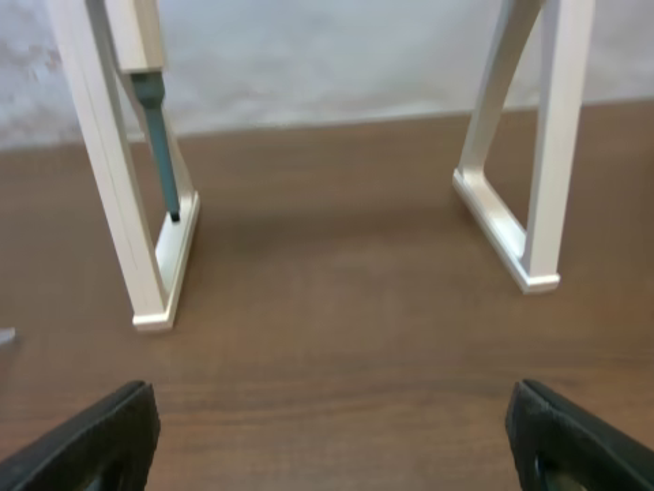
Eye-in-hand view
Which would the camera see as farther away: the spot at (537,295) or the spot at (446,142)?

spot at (446,142)

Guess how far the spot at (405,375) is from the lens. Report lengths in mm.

283

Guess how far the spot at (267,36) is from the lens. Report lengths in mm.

538

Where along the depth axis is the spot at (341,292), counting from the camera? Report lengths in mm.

345

